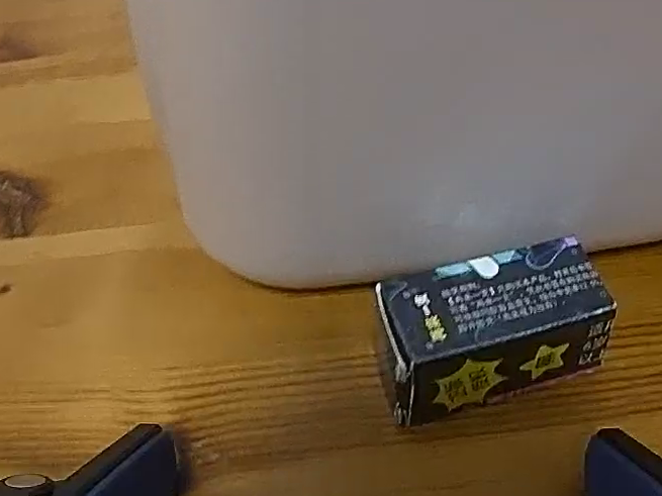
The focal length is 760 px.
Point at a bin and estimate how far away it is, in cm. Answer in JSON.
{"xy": [538, 54], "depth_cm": 13.2}
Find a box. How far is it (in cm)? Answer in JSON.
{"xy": [497, 341], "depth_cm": 15.6}
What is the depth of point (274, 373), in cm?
17.6
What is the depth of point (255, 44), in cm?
12.3
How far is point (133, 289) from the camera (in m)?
0.191
